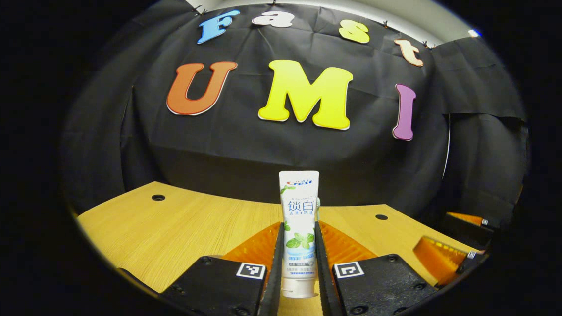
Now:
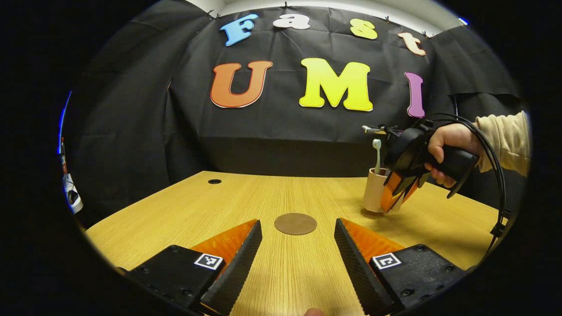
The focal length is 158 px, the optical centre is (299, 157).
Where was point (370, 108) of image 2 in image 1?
[346, 126]
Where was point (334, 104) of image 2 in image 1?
[301, 119]
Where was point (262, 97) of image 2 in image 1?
[217, 105]
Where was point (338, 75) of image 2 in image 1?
[311, 82]
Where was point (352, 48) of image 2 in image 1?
[336, 52]
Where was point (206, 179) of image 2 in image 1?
[151, 193]
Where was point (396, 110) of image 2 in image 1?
[378, 130]
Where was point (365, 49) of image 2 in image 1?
[352, 53]
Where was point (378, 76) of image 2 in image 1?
[362, 86]
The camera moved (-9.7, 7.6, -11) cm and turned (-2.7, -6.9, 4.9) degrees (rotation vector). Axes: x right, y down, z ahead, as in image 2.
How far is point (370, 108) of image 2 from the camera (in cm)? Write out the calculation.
Match in image 1: (346, 126)
Lens distortion: too large to triangulate
Depth ≈ 65.0 cm
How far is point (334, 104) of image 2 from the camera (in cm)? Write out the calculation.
Match in image 1: (301, 119)
Lens distortion: too large to triangulate
Depth ≈ 64.3 cm
